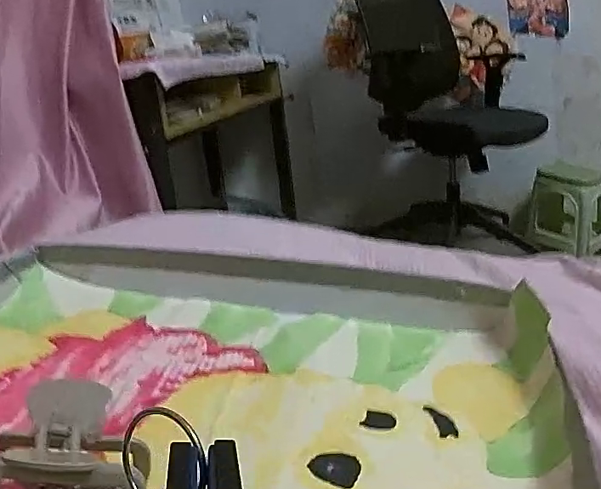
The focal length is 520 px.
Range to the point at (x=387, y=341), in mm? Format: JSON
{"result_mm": 305}

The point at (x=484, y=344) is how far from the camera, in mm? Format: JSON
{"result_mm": 300}

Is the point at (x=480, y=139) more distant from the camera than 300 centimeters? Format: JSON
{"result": false}

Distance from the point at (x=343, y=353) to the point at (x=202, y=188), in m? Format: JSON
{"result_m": 1.907}

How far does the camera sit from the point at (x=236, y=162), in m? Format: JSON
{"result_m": 2.157}

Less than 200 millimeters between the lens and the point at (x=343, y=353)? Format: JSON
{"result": false}

